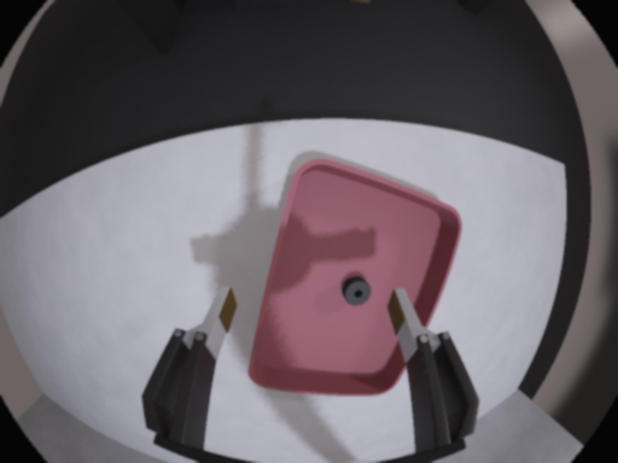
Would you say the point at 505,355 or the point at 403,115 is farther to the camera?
the point at 403,115

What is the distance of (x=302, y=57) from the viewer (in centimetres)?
74.9

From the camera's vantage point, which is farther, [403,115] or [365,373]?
[403,115]

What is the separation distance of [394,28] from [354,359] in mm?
1438

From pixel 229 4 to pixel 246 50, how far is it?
1.455 feet

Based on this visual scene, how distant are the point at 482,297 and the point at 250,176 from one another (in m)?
0.344

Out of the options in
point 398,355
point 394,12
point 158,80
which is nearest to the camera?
point 398,355

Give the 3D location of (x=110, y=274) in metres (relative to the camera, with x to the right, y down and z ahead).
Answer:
(-0.246, 0.053, 0.186)

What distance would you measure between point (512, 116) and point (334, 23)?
4.330ft

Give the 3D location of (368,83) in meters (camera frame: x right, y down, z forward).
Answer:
(0.267, -0.662, 0.790)

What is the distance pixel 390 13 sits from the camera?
73.5 cm

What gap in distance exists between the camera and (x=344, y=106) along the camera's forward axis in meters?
0.797

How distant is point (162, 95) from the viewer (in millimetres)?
707

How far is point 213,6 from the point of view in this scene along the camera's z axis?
64.4cm

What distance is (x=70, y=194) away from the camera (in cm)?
16.5

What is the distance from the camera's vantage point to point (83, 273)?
7.09 inches

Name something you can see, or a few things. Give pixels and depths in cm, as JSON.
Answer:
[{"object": "tray", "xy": [338, 250], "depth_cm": 20.3}, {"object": "gear", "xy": [351, 287], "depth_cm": 19.4}]

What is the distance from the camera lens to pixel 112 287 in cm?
18.8
